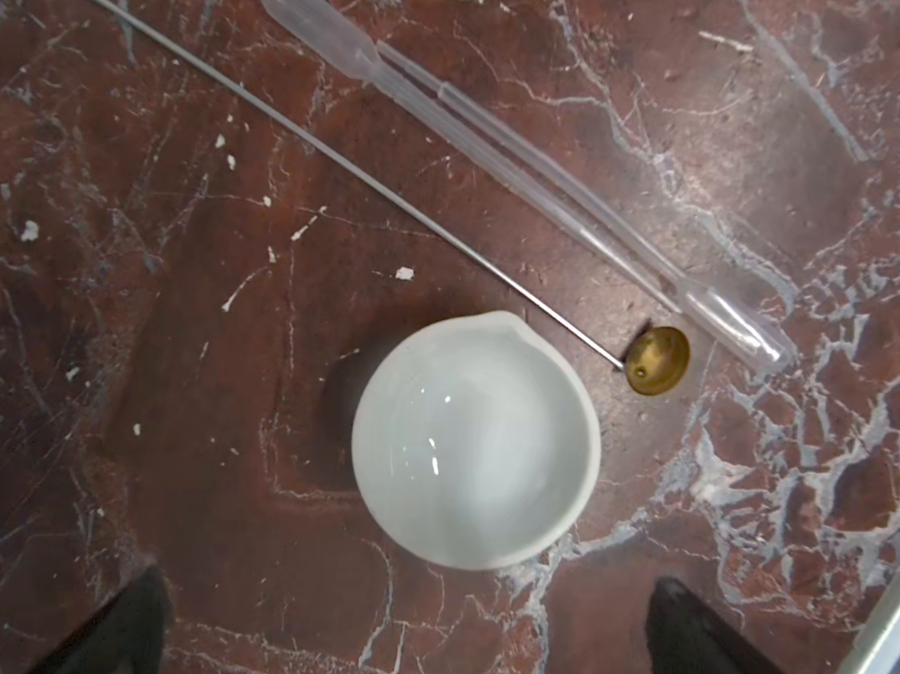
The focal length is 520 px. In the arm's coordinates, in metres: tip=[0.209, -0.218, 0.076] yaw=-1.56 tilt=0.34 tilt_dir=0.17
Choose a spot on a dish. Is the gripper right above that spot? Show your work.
Dish: pixel (475, 438)
Going straight down, the gripper lands at: (409, 488)
Offset right in the image ≈ 0.018 m
Offset up in the image ≈ 0.011 m
Image right, in the arm's axes = (cos(yaw), sin(yaw)) = (cos(-1.56), sin(-1.56)) = (0.011, -1.000)
Image up, in the arm's axes = (-sin(yaw), cos(yaw)) = (1.000, 0.011)
Move = offset right × image right + offset up × image up = 0.018 × (0.011, -1.000) + 0.011 × (1.000, 0.011) = (0.011, -0.018) m
Goal = tip + move = (0.209, -0.218) + (0.011, -0.018) = (0.220, -0.236) m
Length of the move = √(0.011² + (-0.018)²) = 0.021 m
Lined up (within 0.02 m)? 0.021 ≥ 0.02, so no
